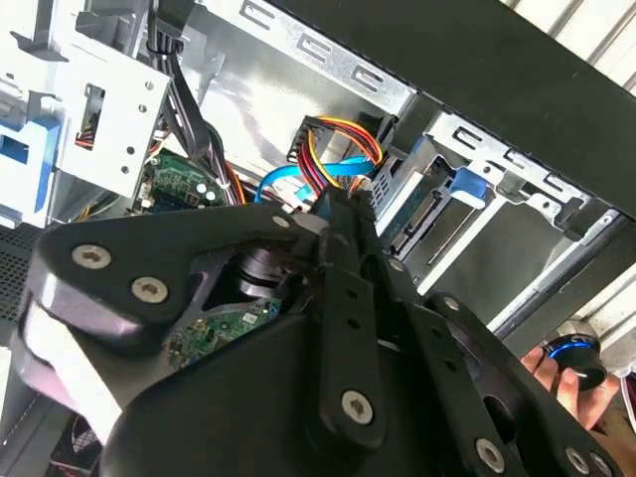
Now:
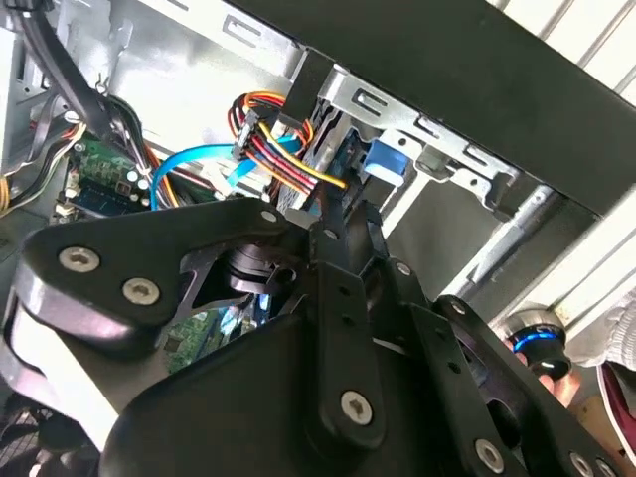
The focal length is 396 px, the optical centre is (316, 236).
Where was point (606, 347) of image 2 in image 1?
[631, 359]
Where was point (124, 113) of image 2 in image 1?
[212, 136]
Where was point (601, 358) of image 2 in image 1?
[627, 369]
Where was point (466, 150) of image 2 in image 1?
[546, 178]
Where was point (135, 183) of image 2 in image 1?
[203, 194]
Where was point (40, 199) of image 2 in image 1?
[112, 208]
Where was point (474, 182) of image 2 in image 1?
[546, 205]
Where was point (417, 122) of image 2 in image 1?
[506, 155]
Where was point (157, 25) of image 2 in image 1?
[233, 52]
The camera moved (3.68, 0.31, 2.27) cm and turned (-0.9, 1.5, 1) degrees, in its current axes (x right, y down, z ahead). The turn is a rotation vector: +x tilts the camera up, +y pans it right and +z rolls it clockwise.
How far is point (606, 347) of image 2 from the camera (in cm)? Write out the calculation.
Match in image 1: (631, 359)
Lens distortion: small
Corrected for the turn = (631, 359) rotated by (0.9, -1.5, -1) degrees = (615, 345)
Shift in x = 615 - 606 = 9 px, too small to triangulate
Depth ≈ 67.2 cm
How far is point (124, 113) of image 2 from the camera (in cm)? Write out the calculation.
Match in image 1: (212, 136)
Lens distortion: small
Corrected for the turn = (212, 136) rotated by (0.9, -1.5, -1) degrees = (199, 131)
Shift in x = 199 - 124 = 75 px
Pixels from centre = 199 - 316 = -117 px
Depth = (focal length × move right - pixels from centre × move ahead) / shift = (396 × 3.68 - (-117) × 2.27) / 75 = (1457.28 - (-265.59)) / 75 = 1722.87 / 75 = 23.0 cm
